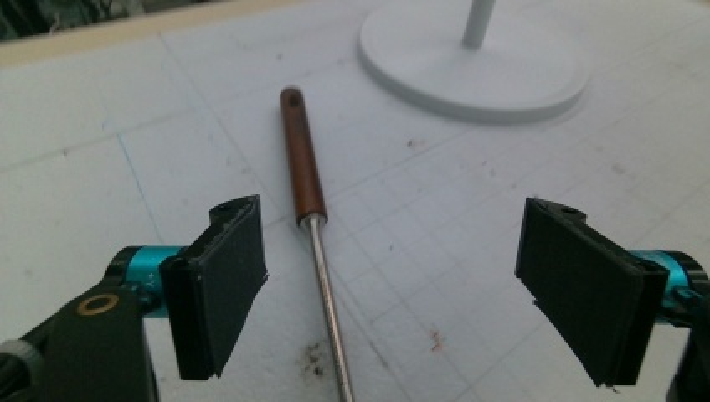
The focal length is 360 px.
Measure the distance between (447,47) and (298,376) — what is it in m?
0.295

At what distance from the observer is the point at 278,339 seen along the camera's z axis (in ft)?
0.557

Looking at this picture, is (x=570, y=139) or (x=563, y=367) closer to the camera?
(x=563, y=367)

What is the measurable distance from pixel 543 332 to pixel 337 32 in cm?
31.6

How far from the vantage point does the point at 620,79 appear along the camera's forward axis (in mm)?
331

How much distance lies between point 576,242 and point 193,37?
0.372 metres

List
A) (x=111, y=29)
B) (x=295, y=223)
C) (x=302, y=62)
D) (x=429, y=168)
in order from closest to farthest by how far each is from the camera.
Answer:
(x=295, y=223), (x=429, y=168), (x=302, y=62), (x=111, y=29)

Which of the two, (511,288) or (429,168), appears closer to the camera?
(511,288)

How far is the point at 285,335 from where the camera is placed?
17.1cm

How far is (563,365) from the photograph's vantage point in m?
0.167

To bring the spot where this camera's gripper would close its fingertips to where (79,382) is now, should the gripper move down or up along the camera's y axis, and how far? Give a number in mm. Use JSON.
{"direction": "down", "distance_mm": 16}

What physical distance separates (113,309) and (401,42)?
1.066 feet

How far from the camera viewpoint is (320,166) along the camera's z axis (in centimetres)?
24.2

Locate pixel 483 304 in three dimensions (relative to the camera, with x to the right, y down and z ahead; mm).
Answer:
(65, 53, 185)

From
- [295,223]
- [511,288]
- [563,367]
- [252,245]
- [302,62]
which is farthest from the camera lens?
[302,62]

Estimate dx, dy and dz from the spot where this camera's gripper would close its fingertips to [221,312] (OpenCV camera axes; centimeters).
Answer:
(-3.7, 1.5, -3.9)

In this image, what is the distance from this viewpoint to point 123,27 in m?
0.354

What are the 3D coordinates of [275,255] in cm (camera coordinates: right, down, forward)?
(-4.3, 3.0, 19.8)

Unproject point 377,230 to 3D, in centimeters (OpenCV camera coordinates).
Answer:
(1.3, 1.7, 21.1)

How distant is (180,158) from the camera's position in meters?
0.241

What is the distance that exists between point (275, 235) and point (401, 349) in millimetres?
91

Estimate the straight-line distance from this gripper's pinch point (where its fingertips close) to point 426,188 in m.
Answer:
0.126

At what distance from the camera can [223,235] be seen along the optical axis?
0.253 ft

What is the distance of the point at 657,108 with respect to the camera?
0.997 feet

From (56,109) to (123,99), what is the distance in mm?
45

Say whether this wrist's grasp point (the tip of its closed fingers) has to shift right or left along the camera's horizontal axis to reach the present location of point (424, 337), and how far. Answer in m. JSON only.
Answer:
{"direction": "right", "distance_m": 0.023}
